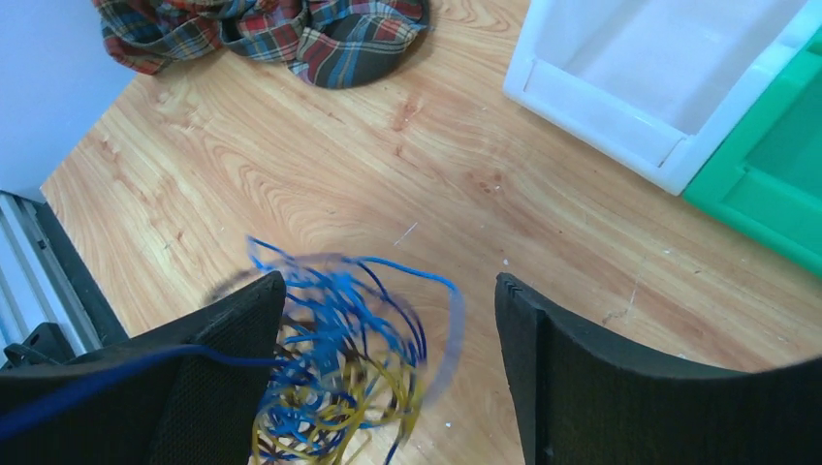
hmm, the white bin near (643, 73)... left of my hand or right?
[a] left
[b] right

[b]

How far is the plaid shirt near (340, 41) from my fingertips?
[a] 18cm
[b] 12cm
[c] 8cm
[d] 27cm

[d]

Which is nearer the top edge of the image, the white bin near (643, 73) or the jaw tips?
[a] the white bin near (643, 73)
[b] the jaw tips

[a]

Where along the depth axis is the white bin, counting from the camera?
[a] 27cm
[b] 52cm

[a]

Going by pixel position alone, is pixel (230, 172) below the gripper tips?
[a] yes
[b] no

[b]

